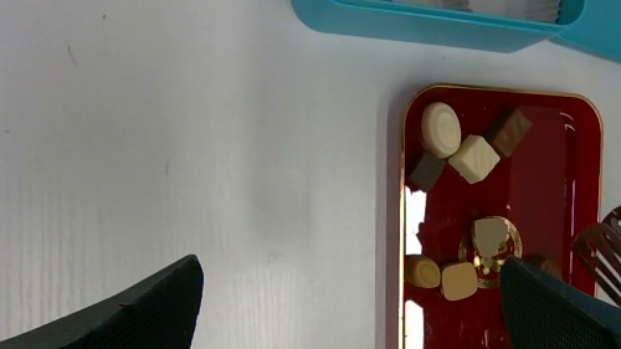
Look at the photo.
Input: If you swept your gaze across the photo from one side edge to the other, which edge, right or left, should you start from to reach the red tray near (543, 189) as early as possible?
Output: right
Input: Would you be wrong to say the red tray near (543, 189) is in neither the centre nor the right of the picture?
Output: yes
